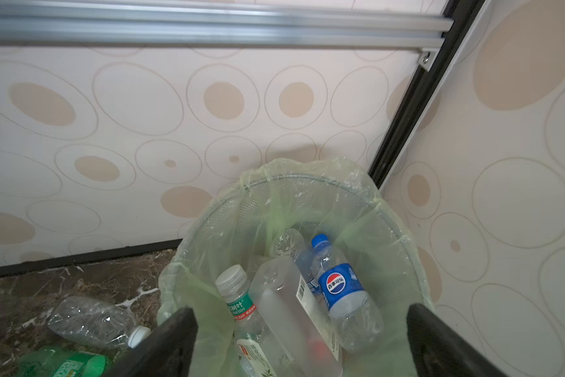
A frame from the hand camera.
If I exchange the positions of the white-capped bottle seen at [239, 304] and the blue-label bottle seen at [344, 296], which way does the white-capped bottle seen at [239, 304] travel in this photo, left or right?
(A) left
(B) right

(B) right

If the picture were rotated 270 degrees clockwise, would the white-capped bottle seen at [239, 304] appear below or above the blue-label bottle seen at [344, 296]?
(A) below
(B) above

(A) below

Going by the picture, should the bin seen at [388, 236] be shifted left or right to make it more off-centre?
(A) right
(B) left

(A) right

